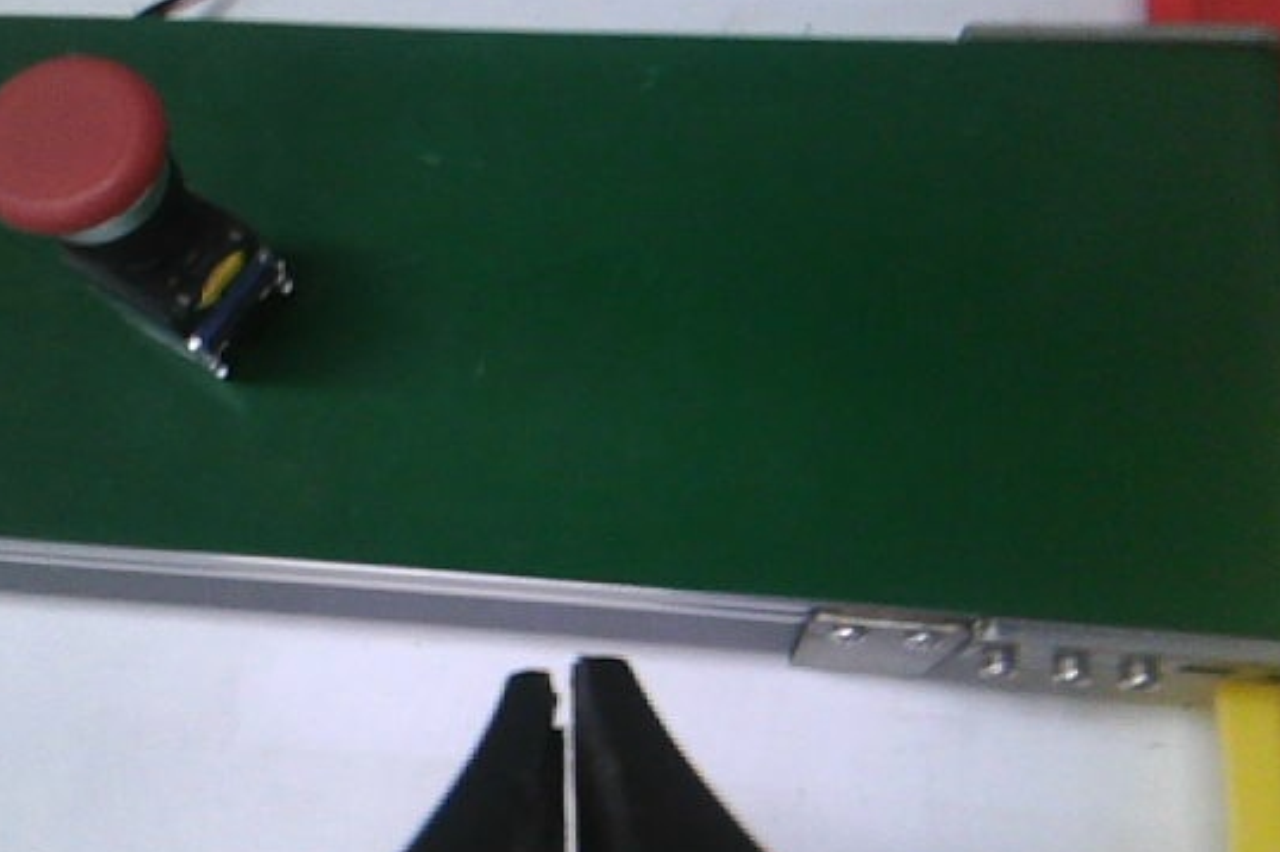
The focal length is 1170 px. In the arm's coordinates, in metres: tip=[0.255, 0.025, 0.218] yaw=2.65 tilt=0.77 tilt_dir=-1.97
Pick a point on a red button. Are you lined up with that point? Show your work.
Red button: at (70, 141)
Spot straight below the gripper: (647, 849)
Offset right in the image ≈ -0.095 m
Offset up in the image ≈ 0.118 m
Image right, in the arm's axes = (cos(yaw), sin(yaw)) = (cos(2.65), sin(2.65)) = (-0.882, 0.472)
Image up, in the arm's axes = (-sin(yaw), cos(yaw)) = (-0.472, -0.882)
Move = offset right × image right + offset up × image up = -0.095 × (-0.882, 0.472) + 0.118 × (-0.472, -0.882) = (0.028, -0.149) m
New position = tip + move = (0.255, 0.025) + (0.028, -0.149) = (0.283, -0.124) m
Distance to move = √(0.028² + (-0.149)²) = 0.152 m
Lined up (within 0.02 m)? 0.152 ≥ 0.02, so no
